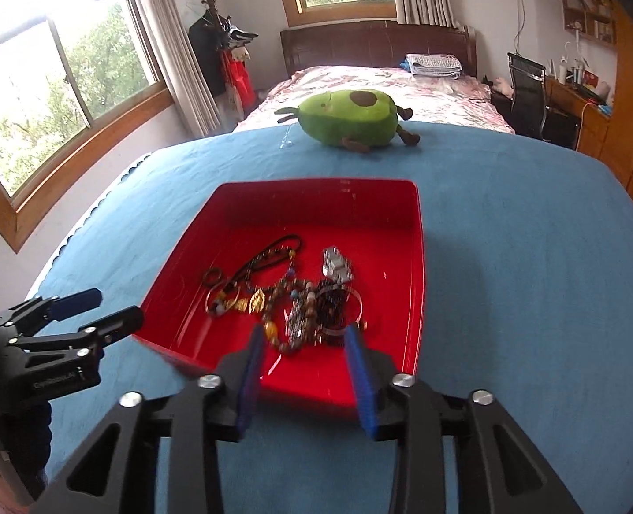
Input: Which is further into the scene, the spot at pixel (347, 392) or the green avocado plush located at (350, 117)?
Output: The green avocado plush located at (350, 117).
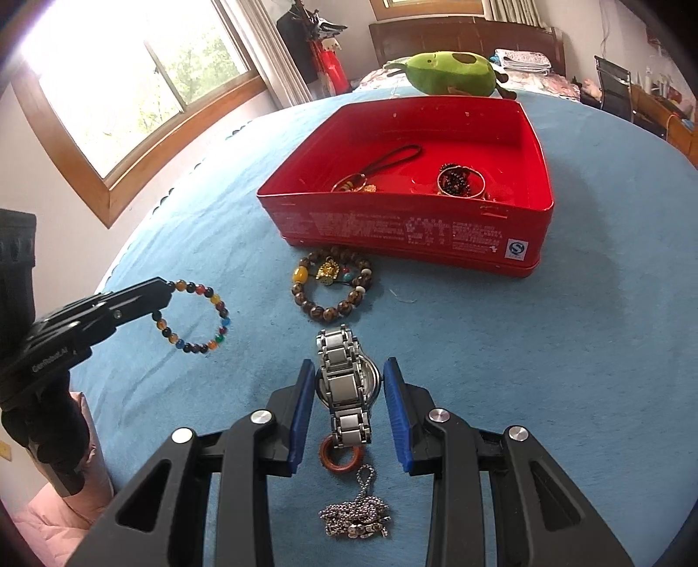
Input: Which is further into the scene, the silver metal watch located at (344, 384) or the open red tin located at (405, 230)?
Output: The open red tin.
